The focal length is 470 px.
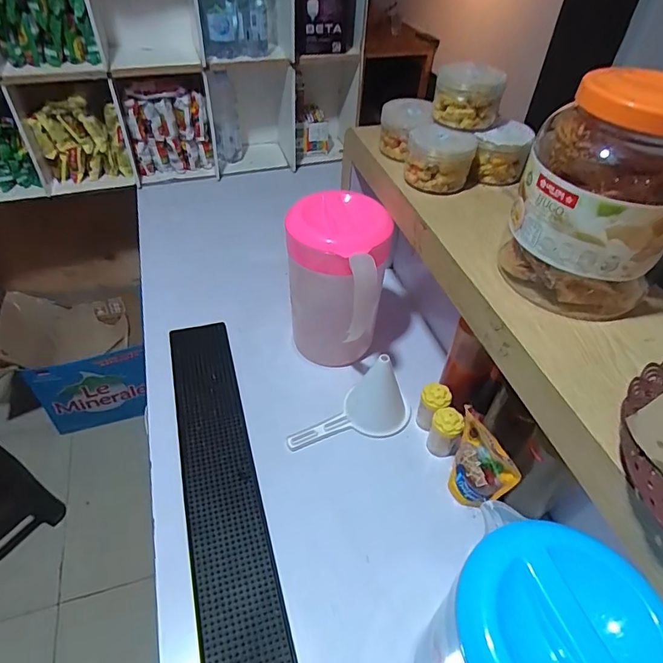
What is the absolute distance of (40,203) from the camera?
45.52 inches

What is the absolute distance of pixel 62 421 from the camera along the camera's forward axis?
60.29 inches

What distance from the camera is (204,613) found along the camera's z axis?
1.806 ft

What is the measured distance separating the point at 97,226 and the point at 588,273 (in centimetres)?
122.9

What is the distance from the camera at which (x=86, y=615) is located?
122.7cm

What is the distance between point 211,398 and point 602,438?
0.546 m

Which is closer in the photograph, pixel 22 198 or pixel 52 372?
pixel 22 198

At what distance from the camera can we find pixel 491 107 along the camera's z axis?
0.620m

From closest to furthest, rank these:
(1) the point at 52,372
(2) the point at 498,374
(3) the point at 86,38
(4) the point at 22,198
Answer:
(2) the point at 498,374 < (3) the point at 86,38 < (4) the point at 22,198 < (1) the point at 52,372

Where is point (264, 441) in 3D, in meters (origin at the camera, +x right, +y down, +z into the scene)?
(-0.101, 0.164, 0.699)

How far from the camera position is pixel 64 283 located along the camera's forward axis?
1.493 metres

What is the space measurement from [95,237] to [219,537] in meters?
1.031

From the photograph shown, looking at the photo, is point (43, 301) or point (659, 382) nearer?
point (659, 382)

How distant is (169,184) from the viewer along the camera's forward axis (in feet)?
4.019

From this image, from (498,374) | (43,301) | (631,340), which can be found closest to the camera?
(631,340)

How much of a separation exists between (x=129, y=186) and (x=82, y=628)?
113.6cm

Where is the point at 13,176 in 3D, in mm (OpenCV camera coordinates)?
(-735, -357, 1082)

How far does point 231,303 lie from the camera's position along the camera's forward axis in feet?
3.464

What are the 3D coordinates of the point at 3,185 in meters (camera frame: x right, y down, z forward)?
(-0.758, -0.337, 1.082)

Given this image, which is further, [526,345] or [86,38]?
[86,38]

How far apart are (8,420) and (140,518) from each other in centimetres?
55.4

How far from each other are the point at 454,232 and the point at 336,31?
84.3 cm

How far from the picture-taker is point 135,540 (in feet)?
4.723
